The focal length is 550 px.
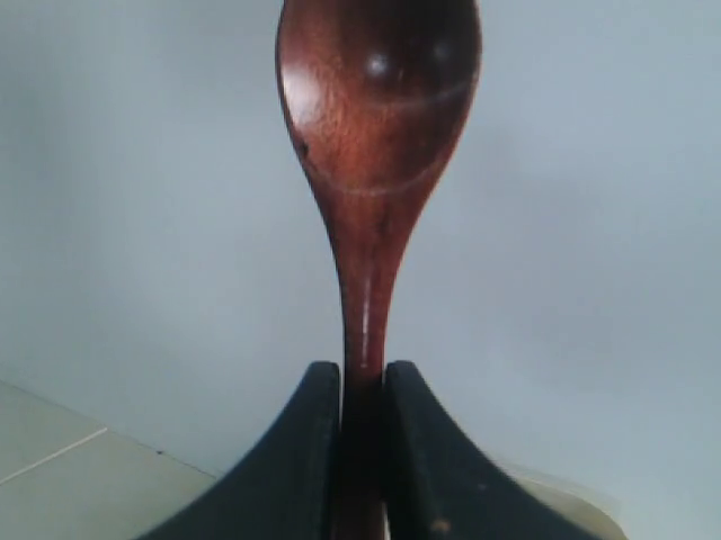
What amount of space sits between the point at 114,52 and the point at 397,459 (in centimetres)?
58.9

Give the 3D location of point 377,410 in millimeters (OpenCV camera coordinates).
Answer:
(4, 30, 104)

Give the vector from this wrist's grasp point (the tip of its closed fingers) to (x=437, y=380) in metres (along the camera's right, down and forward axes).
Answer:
(0.066, 0.079, 0.352)

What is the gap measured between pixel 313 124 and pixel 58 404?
3.113ft

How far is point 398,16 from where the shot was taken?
99 mm

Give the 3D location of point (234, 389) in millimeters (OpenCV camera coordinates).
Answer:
(-139, 160, 627)

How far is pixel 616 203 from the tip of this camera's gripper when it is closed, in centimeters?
29.0

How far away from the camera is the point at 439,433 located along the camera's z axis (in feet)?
0.283

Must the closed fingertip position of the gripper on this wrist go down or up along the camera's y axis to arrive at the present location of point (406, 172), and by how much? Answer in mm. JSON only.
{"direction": "up", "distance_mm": 47}

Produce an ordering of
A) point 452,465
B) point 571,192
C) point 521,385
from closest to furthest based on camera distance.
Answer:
1. point 452,465
2. point 571,192
3. point 521,385

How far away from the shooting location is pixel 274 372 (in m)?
0.583

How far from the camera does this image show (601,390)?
39.5 centimetres

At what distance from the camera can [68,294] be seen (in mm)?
766

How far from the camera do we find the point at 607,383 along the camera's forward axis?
391mm

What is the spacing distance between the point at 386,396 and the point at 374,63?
0.200 ft

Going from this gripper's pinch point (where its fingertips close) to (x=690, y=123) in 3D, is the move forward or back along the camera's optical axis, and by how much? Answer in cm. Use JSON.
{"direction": "forward", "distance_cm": 19.9}

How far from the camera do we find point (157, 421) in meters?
0.738

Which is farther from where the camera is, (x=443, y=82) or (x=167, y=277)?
(x=167, y=277)

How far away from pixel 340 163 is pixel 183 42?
18.77 inches

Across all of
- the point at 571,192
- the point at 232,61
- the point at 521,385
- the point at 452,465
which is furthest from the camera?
the point at 232,61

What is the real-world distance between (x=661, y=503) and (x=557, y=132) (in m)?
0.268

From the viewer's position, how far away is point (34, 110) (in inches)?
26.60

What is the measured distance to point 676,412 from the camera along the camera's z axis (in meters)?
0.369

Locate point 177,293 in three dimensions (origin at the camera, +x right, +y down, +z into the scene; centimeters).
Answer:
(-20.5, 5.1, 63.3)

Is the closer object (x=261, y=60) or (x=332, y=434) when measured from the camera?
(x=332, y=434)

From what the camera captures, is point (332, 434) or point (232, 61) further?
point (232, 61)

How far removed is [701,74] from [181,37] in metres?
0.418
